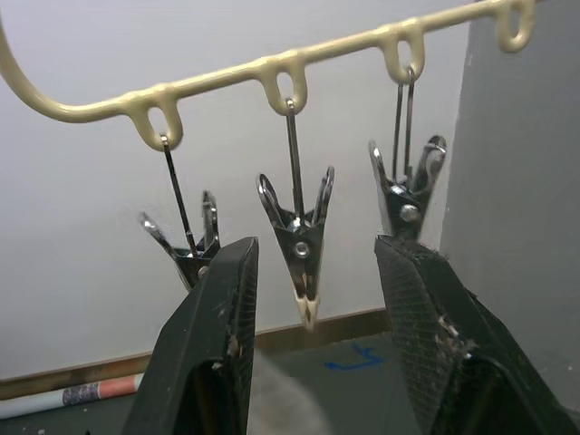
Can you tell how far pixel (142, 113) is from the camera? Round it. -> Pixel (142, 113) appears at a camera distance of 19 cm.
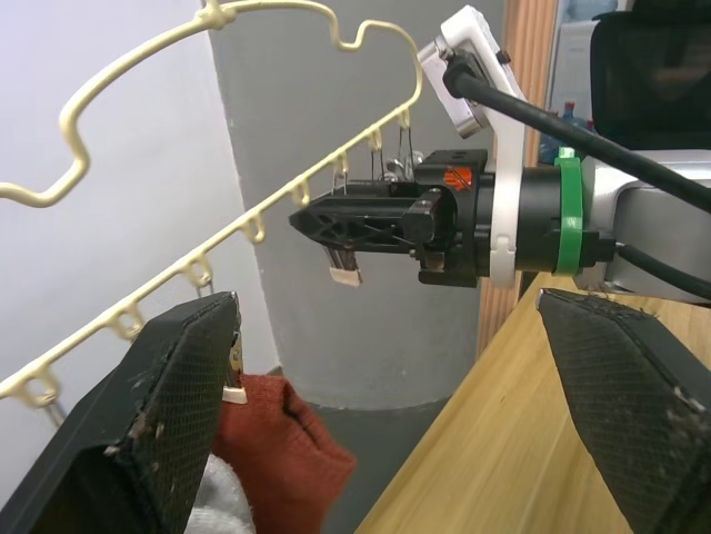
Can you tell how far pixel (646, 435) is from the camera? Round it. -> Pixel (646, 435) appears at a camera distance of 7 cm.
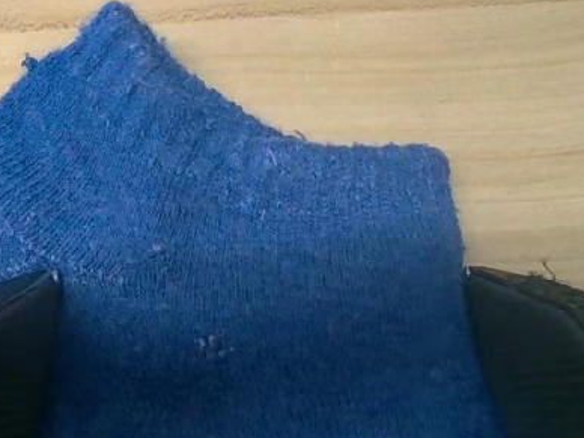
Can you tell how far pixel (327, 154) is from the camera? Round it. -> Pixel (327, 154) appears at a camera distance of 10 cm.
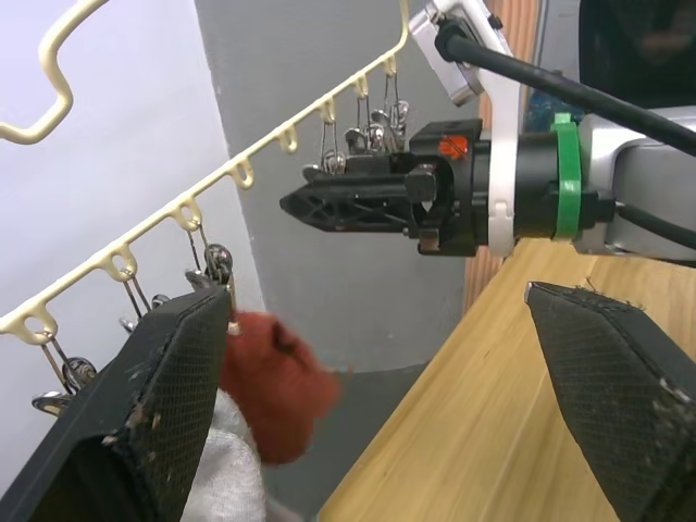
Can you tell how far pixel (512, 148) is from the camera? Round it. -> Pixel (512, 148) appears at a camera distance of 18 cm.
